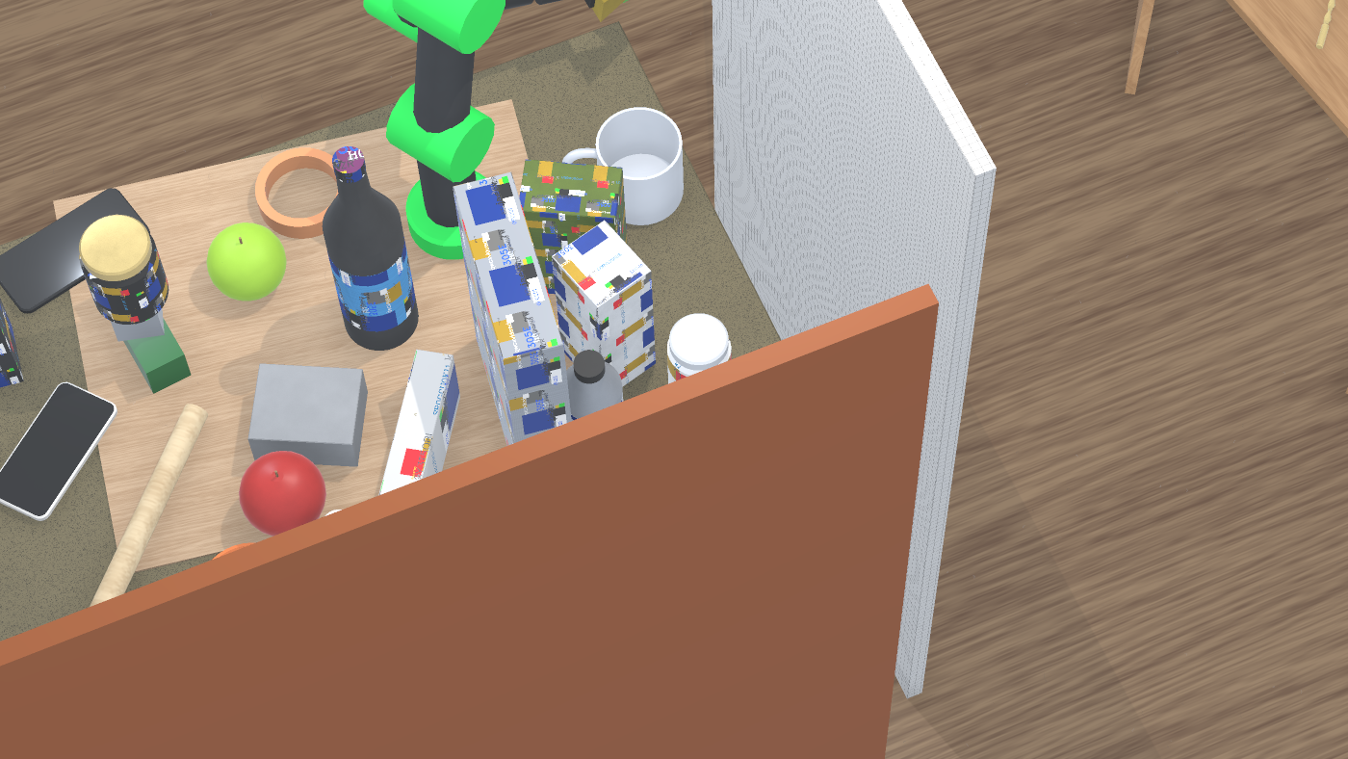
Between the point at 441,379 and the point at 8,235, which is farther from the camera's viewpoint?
the point at 8,235

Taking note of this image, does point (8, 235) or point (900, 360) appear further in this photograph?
point (8, 235)

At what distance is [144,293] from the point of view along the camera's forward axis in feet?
9.646

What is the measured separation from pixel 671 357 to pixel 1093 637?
3.289 feet

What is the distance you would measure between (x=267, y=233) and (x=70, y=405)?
10.28 inches

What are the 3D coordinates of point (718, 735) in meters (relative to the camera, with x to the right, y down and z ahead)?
(0.046, 0.368, 3.129)

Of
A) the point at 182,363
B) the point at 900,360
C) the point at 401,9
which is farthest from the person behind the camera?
the point at 182,363

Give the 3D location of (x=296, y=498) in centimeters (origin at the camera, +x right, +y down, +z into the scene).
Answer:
(-36.4, 11.4, 291.3)

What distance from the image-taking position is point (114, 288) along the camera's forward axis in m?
2.914

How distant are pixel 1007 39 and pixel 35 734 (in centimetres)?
206.7

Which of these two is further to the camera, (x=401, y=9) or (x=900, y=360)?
(x=401, y=9)

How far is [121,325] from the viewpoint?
118.17 inches

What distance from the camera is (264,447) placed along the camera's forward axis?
9.782 feet

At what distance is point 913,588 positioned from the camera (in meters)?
3.434

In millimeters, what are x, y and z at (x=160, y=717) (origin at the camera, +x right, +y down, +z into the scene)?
(-433, 284, 2549)

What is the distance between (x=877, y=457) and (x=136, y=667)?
686mm

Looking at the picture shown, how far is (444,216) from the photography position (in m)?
3.076

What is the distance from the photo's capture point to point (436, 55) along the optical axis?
2.865 m

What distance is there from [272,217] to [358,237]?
256 millimetres

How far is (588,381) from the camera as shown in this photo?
2.886 meters

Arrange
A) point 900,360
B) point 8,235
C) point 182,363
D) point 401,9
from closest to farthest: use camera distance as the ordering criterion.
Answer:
point 900,360 → point 401,9 → point 182,363 → point 8,235

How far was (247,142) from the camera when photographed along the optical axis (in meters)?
4.081

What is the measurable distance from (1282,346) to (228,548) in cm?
156.2
